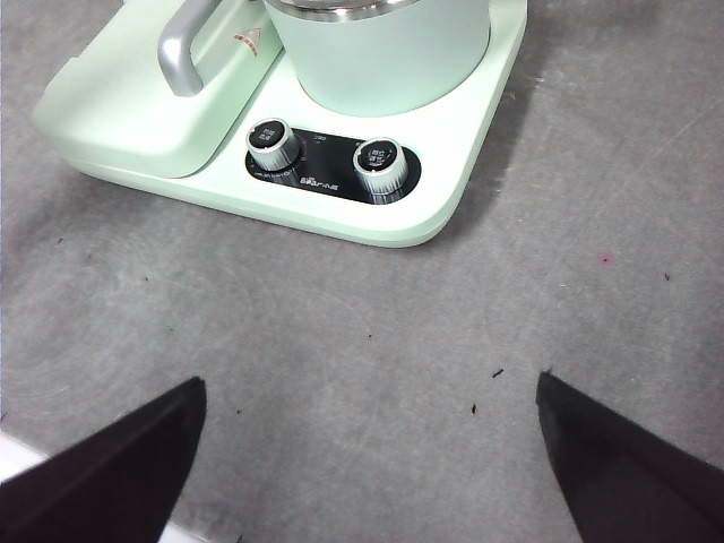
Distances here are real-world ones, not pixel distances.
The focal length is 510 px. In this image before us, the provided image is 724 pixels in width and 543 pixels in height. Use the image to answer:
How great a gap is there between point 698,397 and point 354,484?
0.668 feet

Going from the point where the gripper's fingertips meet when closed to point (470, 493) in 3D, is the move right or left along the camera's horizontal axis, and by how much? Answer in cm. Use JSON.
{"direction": "right", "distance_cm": 5.5}

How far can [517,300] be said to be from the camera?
0.341 metres

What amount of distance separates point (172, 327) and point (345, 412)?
155mm

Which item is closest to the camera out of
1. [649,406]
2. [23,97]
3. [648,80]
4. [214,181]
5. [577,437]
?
[577,437]

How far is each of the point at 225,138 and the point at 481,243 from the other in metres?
0.211

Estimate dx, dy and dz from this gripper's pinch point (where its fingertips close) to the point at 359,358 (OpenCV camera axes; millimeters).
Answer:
(-9, 30, 222)

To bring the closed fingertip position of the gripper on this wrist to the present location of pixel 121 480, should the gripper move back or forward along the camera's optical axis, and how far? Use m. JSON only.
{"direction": "back", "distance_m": 0.035}

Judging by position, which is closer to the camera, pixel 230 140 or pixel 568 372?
pixel 568 372

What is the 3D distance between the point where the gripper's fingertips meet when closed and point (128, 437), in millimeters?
54

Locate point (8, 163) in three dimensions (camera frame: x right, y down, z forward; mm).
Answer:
(-379, -112, 534)

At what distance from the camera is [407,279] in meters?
0.367

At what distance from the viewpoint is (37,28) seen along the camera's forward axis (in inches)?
25.97

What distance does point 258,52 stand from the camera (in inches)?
16.05

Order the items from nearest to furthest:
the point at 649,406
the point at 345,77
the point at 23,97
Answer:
the point at 649,406, the point at 345,77, the point at 23,97

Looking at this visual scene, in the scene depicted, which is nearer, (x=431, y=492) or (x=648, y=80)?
(x=431, y=492)

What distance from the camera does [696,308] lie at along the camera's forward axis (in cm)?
31.4

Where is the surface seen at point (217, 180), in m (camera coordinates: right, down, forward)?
(-0.113, -0.066, 0.377)

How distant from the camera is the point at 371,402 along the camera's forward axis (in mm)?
328

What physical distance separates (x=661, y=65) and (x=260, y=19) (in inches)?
12.69

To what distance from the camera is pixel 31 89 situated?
0.593m

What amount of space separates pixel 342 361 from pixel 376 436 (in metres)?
0.055

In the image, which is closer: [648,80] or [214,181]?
[214,181]

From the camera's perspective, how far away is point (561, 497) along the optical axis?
280 millimetres

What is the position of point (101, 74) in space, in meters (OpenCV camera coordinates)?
(-0.220, -0.160, 0.419)

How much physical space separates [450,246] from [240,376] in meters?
0.176

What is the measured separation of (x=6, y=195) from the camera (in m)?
0.510
